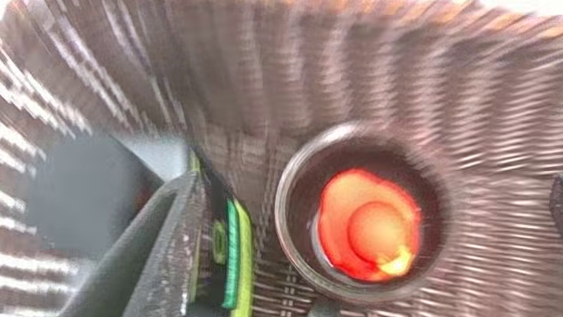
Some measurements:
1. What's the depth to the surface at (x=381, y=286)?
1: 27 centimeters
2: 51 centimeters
1: 27 centimeters
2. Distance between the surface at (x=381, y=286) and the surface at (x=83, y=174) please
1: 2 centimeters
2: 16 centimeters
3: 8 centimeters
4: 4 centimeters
2: 16 centimeters
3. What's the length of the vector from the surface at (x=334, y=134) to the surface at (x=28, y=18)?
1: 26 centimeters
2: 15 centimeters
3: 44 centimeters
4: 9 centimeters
2: 15 centimeters
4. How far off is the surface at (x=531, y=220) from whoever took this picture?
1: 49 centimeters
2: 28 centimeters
2: 28 centimeters
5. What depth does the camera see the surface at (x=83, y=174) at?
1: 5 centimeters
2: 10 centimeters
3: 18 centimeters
3: 18 centimeters
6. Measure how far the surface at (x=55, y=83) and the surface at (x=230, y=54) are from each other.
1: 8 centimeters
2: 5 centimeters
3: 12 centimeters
1: 8 centimeters
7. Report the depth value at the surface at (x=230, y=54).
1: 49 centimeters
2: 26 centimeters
2: 26 centimeters
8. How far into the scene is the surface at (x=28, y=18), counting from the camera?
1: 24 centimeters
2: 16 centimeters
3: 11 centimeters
1: 24 centimeters
